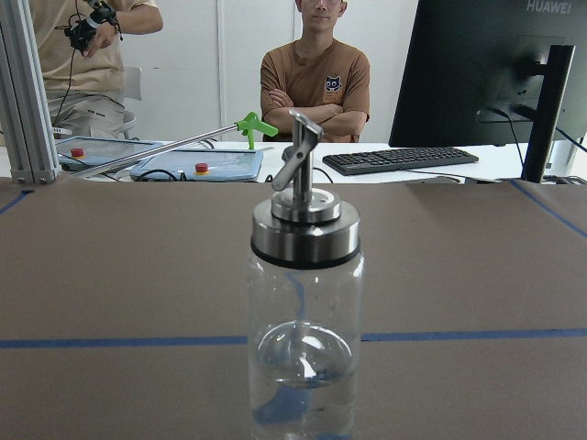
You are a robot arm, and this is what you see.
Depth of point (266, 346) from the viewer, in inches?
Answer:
roughly 8.0 inches
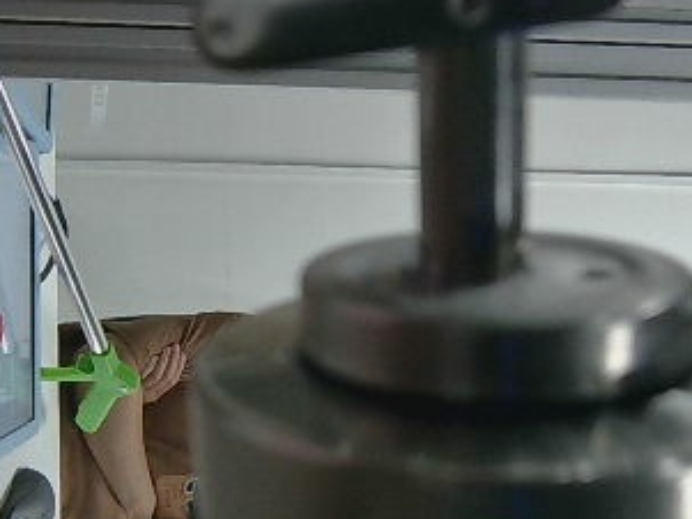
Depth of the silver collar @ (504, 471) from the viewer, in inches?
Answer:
roughly 7.3 inches
